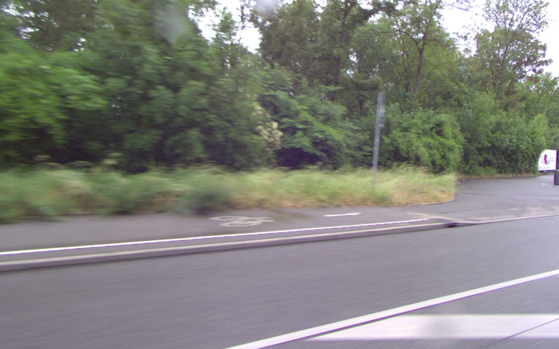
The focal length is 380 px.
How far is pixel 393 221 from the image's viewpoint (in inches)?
349

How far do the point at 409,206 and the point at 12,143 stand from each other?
11517mm

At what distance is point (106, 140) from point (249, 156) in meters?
4.70

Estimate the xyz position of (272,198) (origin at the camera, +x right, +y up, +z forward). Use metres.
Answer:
(-0.19, -0.64, 10.55)

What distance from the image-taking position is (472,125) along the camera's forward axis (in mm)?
33457

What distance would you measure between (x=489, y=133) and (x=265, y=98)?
2699cm

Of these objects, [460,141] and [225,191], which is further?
[460,141]

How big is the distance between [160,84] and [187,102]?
3.80 feet

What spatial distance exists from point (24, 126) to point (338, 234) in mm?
9118

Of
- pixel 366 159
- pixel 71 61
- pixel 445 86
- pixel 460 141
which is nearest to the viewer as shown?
pixel 71 61

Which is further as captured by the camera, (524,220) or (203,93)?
(203,93)

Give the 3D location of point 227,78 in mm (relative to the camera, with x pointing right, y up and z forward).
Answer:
(-1640, 2920, 12197)

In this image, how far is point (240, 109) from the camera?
46.2 feet

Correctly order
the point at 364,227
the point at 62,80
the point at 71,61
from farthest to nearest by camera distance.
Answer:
1. the point at 71,61
2. the point at 62,80
3. the point at 364,227

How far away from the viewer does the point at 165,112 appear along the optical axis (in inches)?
465

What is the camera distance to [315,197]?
11.4 m

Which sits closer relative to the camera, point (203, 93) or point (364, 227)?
point (364, 227)

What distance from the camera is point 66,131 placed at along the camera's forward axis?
11708 millimetres

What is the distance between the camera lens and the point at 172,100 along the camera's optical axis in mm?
11861

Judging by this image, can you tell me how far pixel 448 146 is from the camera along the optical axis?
24.7 metres

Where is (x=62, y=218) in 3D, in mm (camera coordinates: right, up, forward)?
(-4109, -807, 7493)

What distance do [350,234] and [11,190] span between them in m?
6.57

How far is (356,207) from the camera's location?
10.7 metres
